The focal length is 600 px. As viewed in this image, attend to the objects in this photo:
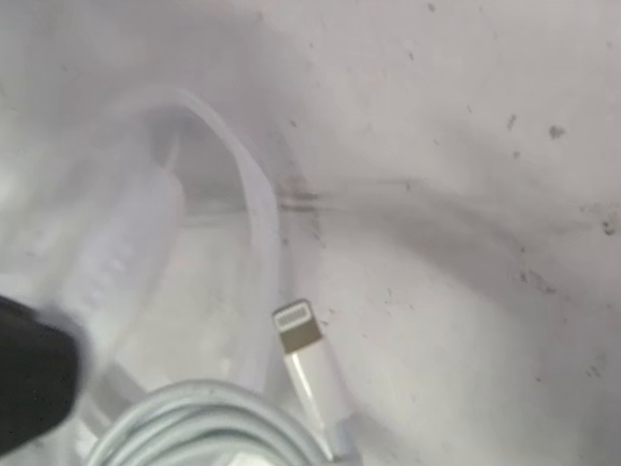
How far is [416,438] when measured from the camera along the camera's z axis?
152mm

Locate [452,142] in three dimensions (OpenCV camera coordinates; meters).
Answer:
(0.037, -0.022, 0.152)

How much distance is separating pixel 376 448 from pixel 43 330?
0.287ft

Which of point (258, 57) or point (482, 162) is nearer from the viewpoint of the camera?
point (482, 162)

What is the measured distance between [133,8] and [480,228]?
0.402 feet

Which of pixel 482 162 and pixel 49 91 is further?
pixel 49 91

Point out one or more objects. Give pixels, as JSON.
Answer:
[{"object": "coiled cable", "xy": [196, 409]}]

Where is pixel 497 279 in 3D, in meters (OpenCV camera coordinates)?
(0.047, 0.010, 0.147)

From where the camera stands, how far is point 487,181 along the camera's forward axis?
14.9cm

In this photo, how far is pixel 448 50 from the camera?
0.153 m

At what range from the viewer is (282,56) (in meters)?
0.169

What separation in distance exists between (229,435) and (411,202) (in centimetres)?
7.4

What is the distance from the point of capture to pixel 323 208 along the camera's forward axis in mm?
163

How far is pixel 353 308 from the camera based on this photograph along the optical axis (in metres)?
0.159

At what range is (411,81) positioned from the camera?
0.156m

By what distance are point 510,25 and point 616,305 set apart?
0.225ft

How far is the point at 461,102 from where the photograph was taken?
0.152 meters
